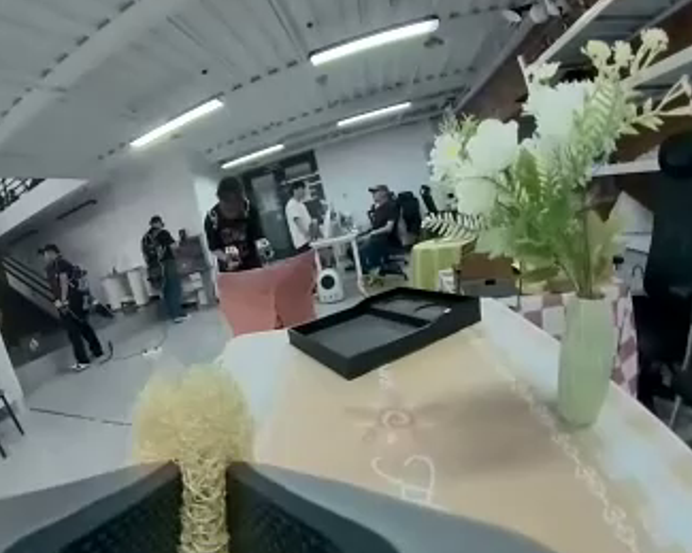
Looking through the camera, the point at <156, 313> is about 4.39 m away.
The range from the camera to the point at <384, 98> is 5.00 m.
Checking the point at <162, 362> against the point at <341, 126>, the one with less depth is the point at <162, 362>.
